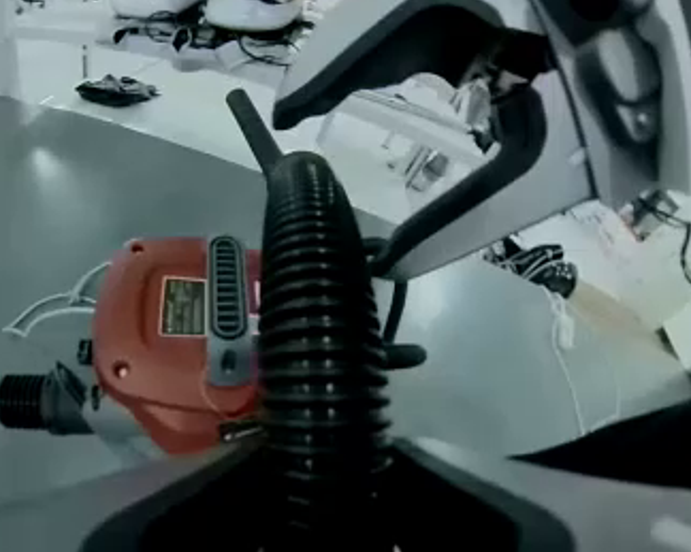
**Question:** Do you think the point at column 419, row 116 or the hose @ column 316, row 359 is closer to the camera?
**Answer:** The hose @ column 316, row 359.

**Question:** How far is the point at column 62, row 350 from where the picture was taken (mm)?
**Answer:** 516 mm.

**Question:** Tell me the depth offset from the point at column 231, row 246 to the point at column 559, row 297. [mm]
**Answer:** 1219 mm.

**Question:** What's the depth of the point at column 62, row 241 in this frame (mm)?
**Answer:** 644 mm.

**Question:** From the camera, how far is the point at column 54, row 84 (mm)?
**Answer:** 1137 mm.

**Question:** Depth of the point at column 380, row 111 from the viewer (mm)?
**Answer:** 992 mm.

**Question:** Please determine how far apart the hose @ column 316, row 359 and the point at column 62, row 350 are. [mm]
**Answer:** 722 mm.

